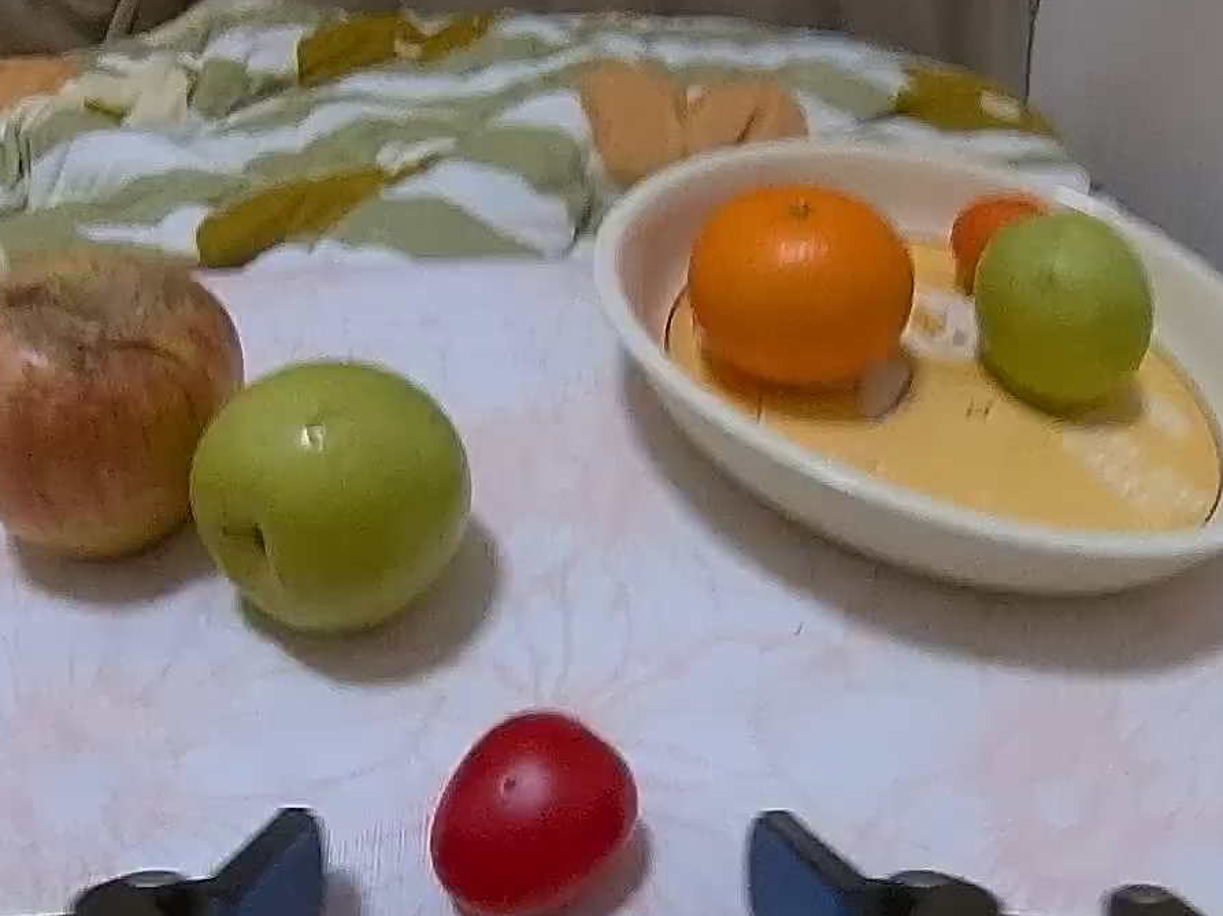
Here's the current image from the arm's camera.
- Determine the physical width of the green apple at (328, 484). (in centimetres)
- 5.2 centimetres
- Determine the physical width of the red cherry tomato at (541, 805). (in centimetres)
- 3.4 centimetres
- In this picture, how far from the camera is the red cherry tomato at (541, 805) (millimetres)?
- 153 millimetres
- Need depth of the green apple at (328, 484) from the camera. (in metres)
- 0.180 metres
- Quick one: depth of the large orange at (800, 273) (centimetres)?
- 22.7 centimetres
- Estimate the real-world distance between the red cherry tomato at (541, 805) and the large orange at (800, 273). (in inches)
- 5.7 inches
